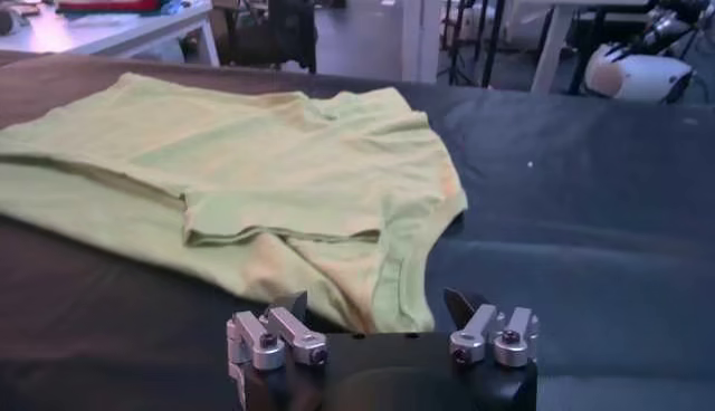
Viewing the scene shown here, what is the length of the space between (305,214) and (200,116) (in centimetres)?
27.7

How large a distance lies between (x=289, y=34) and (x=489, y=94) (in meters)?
1.599

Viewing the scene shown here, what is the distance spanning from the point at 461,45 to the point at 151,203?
342.2cm

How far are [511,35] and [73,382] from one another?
3.708 metres

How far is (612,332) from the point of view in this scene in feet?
0.819

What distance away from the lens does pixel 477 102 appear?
533mm

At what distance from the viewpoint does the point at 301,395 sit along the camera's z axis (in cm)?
13.3

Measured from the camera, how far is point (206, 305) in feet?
0.893

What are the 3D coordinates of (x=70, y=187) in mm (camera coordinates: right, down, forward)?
(-304, -26, 383)

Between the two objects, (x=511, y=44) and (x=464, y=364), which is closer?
(x=464, y=364)

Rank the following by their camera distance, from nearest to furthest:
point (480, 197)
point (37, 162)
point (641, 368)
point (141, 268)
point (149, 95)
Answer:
point (641, 368) < point (141, 268) < point (480, 197) < point (37, 162) < point (149, 95)

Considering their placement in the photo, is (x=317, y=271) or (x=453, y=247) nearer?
(x=317, y=271)

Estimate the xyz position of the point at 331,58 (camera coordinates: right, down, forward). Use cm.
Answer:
(-24.7, -131.6, 315.8)

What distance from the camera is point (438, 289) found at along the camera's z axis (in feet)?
0.918

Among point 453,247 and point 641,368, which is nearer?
point 641,368

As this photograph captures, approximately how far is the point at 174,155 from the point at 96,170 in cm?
7.9

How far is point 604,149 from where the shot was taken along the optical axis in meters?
0.433

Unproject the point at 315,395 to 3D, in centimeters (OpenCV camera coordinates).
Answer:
(-1.6, 6.7, 13.3)

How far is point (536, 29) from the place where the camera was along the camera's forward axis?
122.57 inches

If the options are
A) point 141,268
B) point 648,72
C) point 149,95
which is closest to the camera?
point 141,268

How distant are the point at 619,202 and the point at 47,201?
1.855 feet

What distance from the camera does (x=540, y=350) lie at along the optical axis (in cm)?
24.0

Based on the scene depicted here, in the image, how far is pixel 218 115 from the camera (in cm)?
51.1
